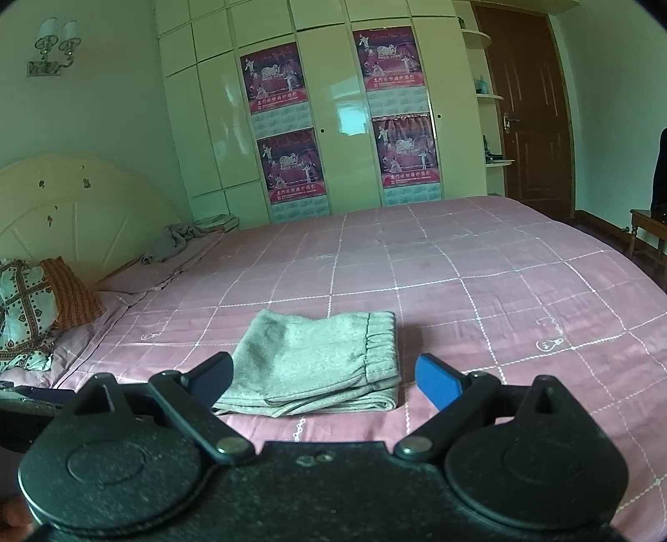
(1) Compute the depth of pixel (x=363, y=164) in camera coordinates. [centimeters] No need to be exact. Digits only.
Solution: 192
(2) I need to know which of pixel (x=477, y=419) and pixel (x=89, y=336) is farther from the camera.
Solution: pixel (x=89, y=336)
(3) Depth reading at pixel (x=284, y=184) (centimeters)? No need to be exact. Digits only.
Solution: 200
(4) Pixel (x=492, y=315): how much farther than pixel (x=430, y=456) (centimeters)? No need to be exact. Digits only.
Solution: 48
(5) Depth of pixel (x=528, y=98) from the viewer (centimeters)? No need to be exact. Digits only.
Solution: 188
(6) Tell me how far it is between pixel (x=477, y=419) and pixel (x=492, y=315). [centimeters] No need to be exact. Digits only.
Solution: 54
